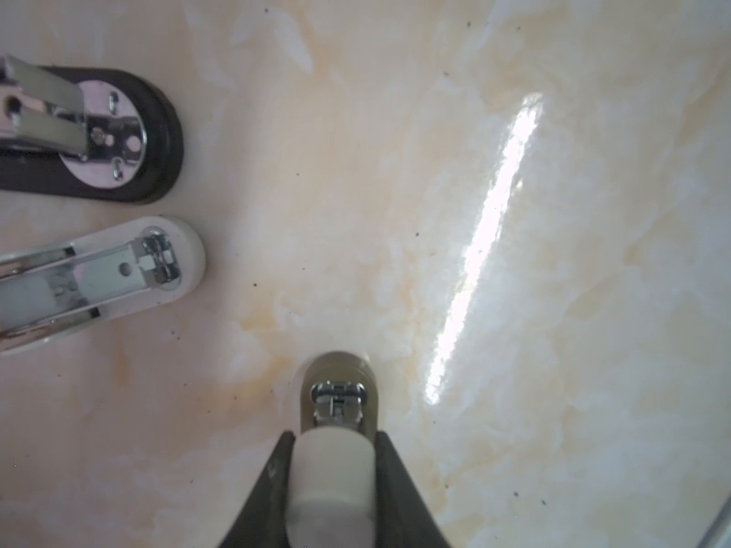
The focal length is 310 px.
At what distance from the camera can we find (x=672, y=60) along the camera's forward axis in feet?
0.323

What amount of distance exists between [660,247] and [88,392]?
0.687 feet

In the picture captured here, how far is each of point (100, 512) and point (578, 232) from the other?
0.698ft

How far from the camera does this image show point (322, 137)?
3.81 inches

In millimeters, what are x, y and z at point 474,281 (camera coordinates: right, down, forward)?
(36, 3, 109)

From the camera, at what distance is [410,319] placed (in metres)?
0.110

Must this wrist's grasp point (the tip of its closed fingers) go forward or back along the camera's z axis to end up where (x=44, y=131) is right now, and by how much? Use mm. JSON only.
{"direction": "back", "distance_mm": 29}

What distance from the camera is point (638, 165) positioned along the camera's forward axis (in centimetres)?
10.4

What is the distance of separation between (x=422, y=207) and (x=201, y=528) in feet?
0.498

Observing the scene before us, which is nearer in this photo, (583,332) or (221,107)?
(221,107)

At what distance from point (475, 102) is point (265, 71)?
65 millimetres

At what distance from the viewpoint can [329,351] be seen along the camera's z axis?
111 mm

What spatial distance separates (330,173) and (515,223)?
0.203 ft

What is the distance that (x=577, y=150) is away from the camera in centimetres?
10.2

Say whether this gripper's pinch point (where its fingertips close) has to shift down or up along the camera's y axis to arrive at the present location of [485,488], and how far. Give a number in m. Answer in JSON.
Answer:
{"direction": "down", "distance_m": 0.027}

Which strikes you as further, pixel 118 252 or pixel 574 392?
pixel 574 392

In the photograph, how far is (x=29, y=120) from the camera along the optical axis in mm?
62

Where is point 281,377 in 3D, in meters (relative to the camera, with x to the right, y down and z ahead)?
(-0.032, 0.036, 0.112)

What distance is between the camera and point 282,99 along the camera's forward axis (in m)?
0.094

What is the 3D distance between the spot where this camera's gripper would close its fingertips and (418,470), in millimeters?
47

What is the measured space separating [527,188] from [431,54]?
0.049 m

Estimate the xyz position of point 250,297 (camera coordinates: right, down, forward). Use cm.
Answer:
(-4.2, 0.8, 10.6)

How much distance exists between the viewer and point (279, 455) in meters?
0.079

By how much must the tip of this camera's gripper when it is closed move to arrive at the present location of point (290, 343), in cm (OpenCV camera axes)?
(-1.6, -2.7, 1.6)
